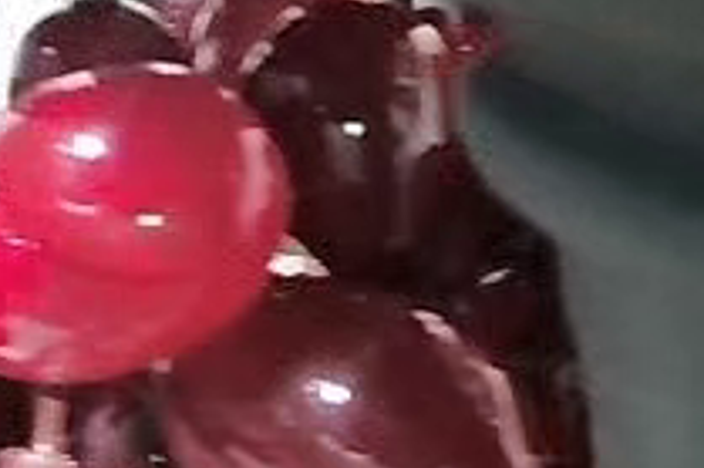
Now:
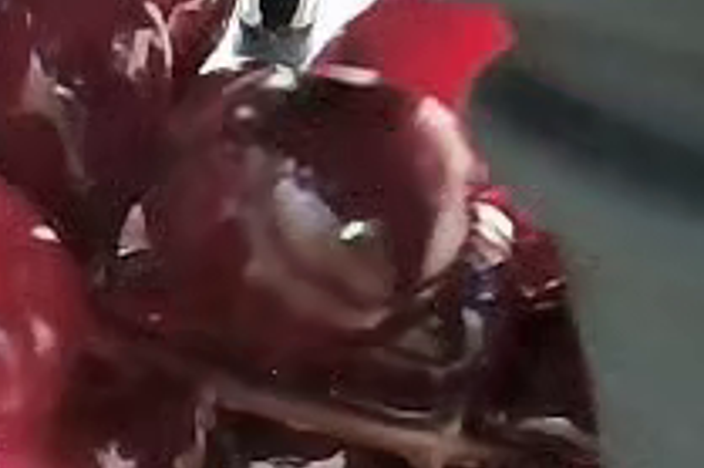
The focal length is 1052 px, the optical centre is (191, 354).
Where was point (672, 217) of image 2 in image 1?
on the gripper
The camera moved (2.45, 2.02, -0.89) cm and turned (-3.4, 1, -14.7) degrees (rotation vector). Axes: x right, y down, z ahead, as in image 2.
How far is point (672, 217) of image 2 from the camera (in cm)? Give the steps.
Same point in image 1: it moves with the camera, so can't triangulate
Depth by eye: about 5.9 cm
